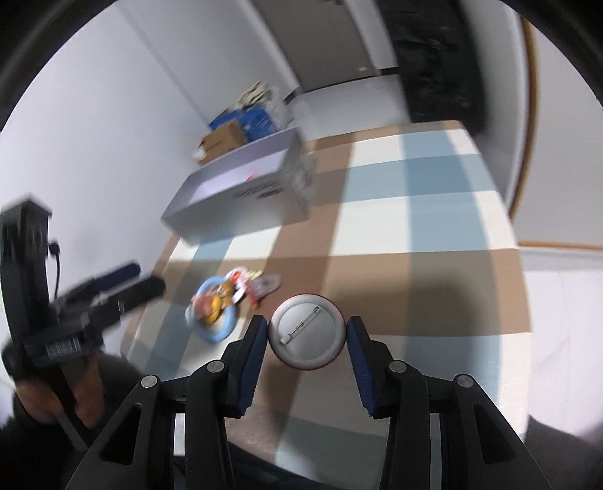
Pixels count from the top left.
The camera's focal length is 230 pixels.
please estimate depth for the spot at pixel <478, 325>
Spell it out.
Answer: Eleven centimetres.
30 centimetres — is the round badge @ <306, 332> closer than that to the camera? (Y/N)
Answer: Y.
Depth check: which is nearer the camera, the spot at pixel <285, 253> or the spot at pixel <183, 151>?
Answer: The spot at pixel <285, 253>.
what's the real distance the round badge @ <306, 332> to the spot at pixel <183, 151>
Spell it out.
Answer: One hundred thirty-two centimetres.
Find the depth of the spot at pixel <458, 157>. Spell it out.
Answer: Nineteen centimetres.
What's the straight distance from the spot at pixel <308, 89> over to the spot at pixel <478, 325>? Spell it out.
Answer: Two hundred seventy-four centimetres.
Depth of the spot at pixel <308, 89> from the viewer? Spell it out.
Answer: Two hundred five centimetres.
